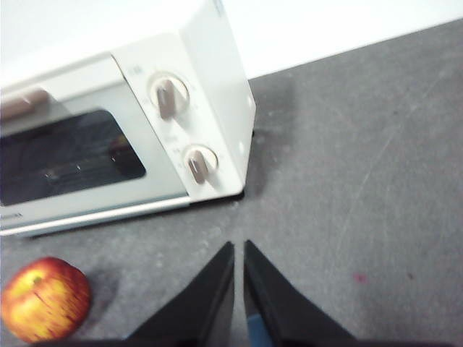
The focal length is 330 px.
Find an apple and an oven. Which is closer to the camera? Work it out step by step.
Apple: pixel (45, 299), depth ≈ 28.0 cm
Oven: pixel (124, 123), depth ≈ 32.3 cm
Comparison: 28.0 < 32.3
Closer: apple
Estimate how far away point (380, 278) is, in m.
0.26
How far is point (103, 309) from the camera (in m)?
0.33
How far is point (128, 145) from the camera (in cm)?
34.1
